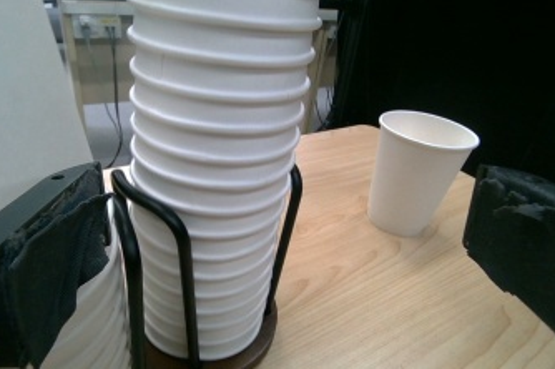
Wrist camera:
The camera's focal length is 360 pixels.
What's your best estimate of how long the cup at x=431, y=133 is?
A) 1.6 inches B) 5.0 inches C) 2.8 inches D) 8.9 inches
B

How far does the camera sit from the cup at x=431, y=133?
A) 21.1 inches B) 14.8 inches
B

